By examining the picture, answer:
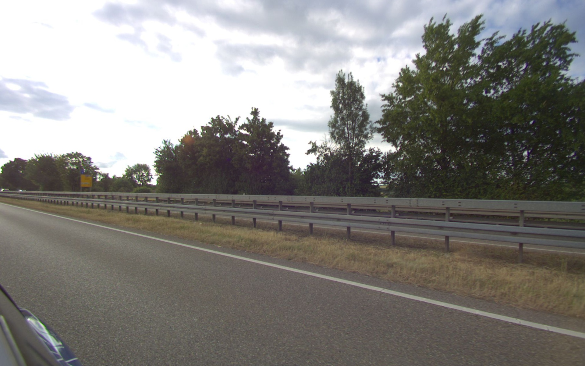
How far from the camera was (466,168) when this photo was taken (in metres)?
17.5

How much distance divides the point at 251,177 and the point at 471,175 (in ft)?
60.5

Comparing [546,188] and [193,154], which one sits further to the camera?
[193,154]

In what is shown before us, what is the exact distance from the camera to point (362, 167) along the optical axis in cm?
2150

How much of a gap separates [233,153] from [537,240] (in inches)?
1132

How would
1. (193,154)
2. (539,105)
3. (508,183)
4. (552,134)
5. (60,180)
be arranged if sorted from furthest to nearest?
(60,180)
(193,154)
(508,183)
(552,134)
(539,105)

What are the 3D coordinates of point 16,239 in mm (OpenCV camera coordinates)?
(-8027, 1656, 8992)

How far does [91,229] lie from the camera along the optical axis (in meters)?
10.9

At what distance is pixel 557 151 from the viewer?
49.6 ft

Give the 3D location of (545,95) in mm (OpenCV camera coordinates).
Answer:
(11401, -3713, 13441)

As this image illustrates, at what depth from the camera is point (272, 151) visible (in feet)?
102

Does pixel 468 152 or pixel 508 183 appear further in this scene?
pixel 468 152

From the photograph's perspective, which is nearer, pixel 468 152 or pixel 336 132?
pixel 468 152

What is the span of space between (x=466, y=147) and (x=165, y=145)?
113 feet

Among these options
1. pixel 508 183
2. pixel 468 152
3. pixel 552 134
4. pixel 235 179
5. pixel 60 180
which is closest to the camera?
pixel 552 134

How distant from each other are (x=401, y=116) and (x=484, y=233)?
46.3ft

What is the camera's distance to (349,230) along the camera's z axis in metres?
9.81

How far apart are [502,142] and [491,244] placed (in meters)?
11.3

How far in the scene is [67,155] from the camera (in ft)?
232

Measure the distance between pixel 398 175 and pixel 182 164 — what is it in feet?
83.4

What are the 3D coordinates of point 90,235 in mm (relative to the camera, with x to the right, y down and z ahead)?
(-6227, 1621, 9571)

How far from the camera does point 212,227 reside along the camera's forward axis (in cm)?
1158

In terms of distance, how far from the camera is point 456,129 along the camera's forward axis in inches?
662
